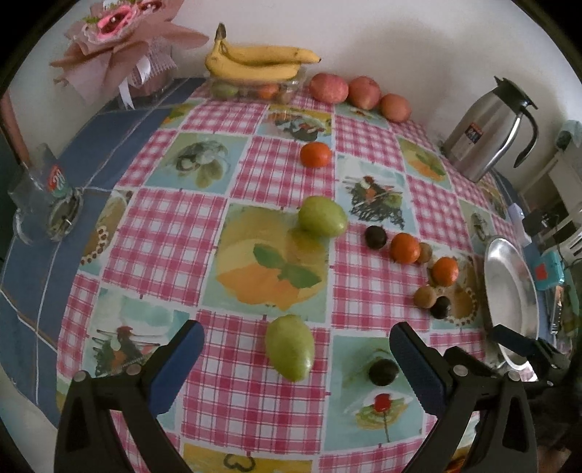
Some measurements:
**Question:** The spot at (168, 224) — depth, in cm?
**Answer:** 21

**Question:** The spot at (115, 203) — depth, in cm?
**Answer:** 20

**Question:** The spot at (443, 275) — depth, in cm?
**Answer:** 22

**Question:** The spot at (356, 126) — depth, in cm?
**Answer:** 34

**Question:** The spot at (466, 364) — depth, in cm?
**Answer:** 10

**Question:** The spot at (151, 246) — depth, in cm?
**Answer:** 19

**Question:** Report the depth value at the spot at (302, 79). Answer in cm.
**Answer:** 30

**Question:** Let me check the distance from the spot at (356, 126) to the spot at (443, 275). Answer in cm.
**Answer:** 29

